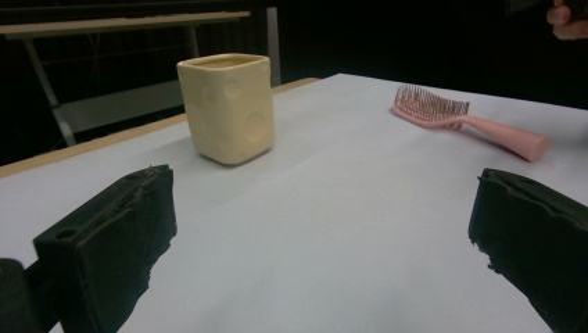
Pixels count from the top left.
Q: For a 2.1 inches opening, is the cup narrow enough? (yes/no)
A: no
Q: Next, the distance between the cup at pixel x=228, y=96 and the brush handle at pixel x=530, y=143. [inches]
A: 13.0 inches
Q: closer one? the cup / the pink plastic oval hairbrush
A: the cup
